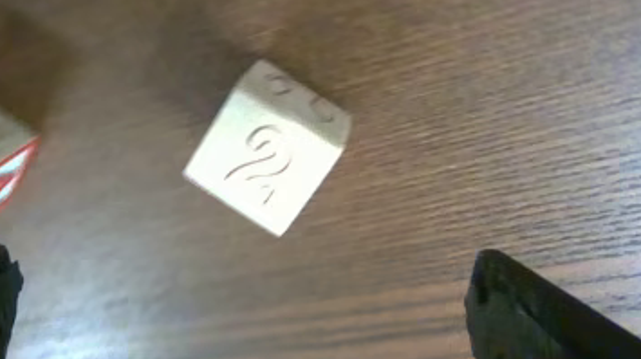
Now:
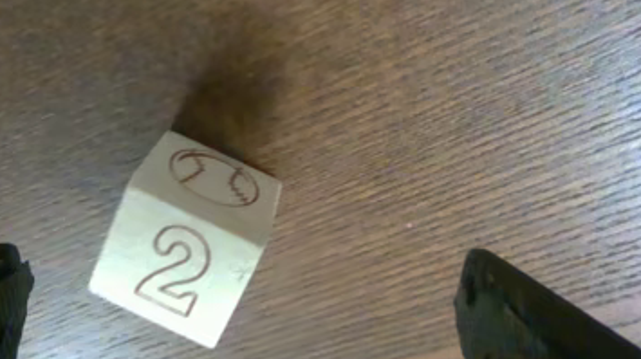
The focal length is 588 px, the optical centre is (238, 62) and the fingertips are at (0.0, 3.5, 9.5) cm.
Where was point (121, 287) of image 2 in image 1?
[213, 174]
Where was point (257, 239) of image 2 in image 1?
[332, 148]
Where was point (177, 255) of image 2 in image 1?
[265, 152]
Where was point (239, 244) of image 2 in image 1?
[317, 150]
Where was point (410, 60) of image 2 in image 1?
[476, 24]
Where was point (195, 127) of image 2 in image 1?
[283, 59]
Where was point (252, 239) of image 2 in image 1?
[328, 147]
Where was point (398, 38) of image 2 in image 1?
[468, 5]
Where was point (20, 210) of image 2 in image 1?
[120, 113]
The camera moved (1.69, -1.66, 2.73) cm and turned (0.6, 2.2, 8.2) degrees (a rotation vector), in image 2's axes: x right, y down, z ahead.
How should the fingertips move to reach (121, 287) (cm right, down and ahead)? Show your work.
Same point in image 1: (213, 174)
Lens distortion: small
With the camera's turn undone = (213, 174) rotated by (-0.6, -2.2, -8.2) degrees = (207, 185)
Shift in y = 185 − 287 = -102 px
Pixels from centre = 185 − 62 = 123 px
Depth = (focal length × move down − pixels from centre × move ahead) ÷ shift = (588 × (-1.66) − 123 × 2.73) ÷ (-102) = (-976.08 − 335.79) ÷ (-102) = -1311.87 ÷ (-102) = 12.9 cm
Right of the camera = (x − centre x) × depth ÷ focal length = (121 − 238) × 12.9 ÷ 588 = -2.6 cm
Down from the camera = (y − centre y) × depth ÷ focal length = (287 − 62) × 12.9 ÷ 588 = 4.9 cm
Offset = (right, down, depth) − fingertips = (-2.6, 4.9, 12.9) − (0.0, 3.5, 9.5) = (-2.6, 1.4, 3.4) cm
Between the fingers? no
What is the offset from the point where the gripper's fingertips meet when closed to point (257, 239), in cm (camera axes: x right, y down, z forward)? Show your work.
Same point in image 1: (332, 148)
Lens distortion: small
With the camera's turn undone = (332, 148) rotated by (-0.6, -2.2, -8.2) degrees = (321, 141)
Shift in y = 141 − 239 = -98 px
Pixels from centre = 141 − 62 = 79 px
Depth = (focal length × move down − pixels from centre × move ahead) ÷ shift = (588 × (-1.66) − 79 × 2.73) ÷ (-98) = (-976.08 − 215.67) ÷ (-98) = -1191.75 ÷ (-98) = 12.2 cm
Right of the camera = (x − centre x) × depth ÷ focal length = (257 − 238) × 12.2 ÷ 588 = 0.4 cm
Down from the camera = (y − centre y) × depth ÷ focal length = (239 − 62) × 12.2 ÷ 588 = 3.7 cm
Offset = (right, down, depth) − fingertips = (0.4, 3.7, 12.2) − (0.0, 3.5, 9.5) = (0.4, 0.2, 2.7) cm
Between the fingers? no
